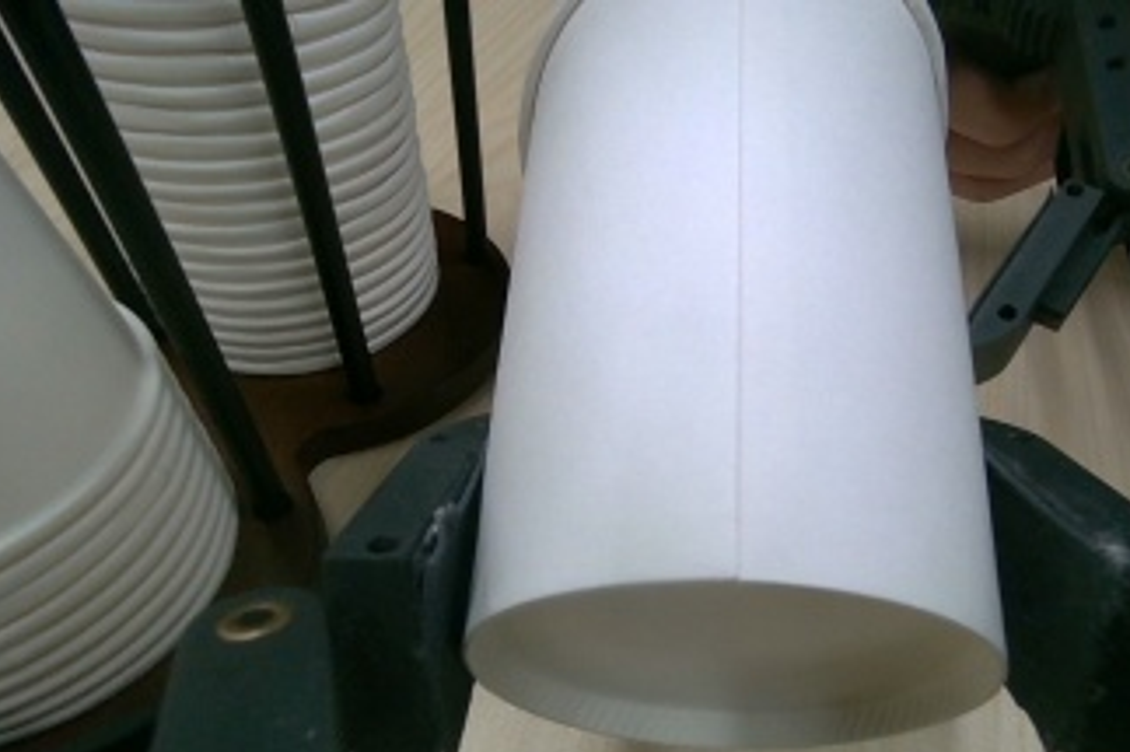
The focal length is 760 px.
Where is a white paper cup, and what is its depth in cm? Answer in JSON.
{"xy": [736, 592], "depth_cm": 5.8}
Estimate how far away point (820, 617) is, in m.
0.062
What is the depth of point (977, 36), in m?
0.183
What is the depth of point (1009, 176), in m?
0.208
